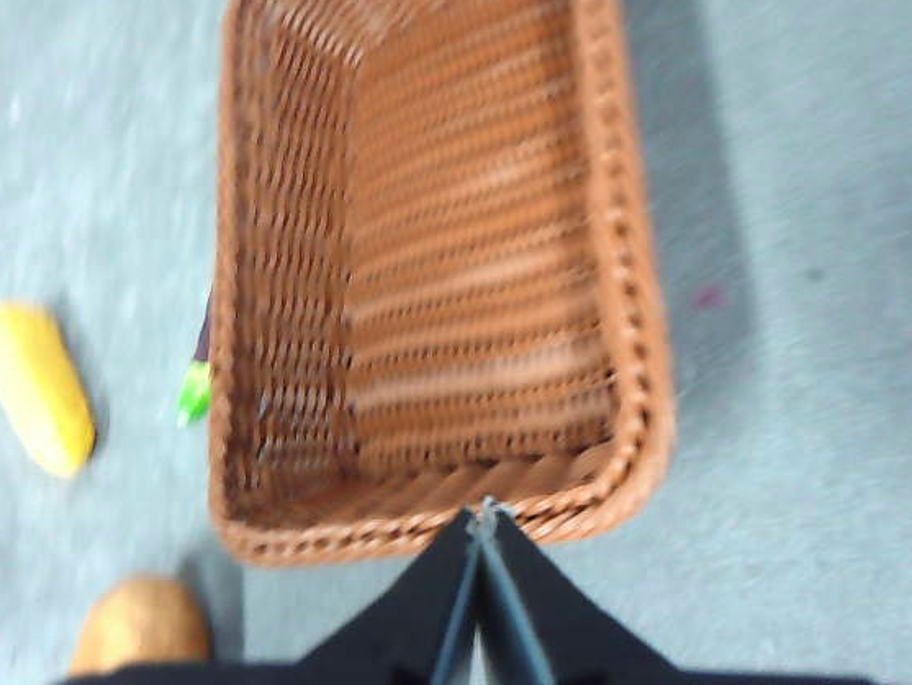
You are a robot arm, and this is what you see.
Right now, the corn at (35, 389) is 400 millimeters from the gripper tips.
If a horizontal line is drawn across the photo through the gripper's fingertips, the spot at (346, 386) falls above it.
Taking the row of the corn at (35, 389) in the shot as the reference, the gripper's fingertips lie below it.
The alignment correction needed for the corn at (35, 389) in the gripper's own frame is 264 millimeters to the left and 89 millimeters down.
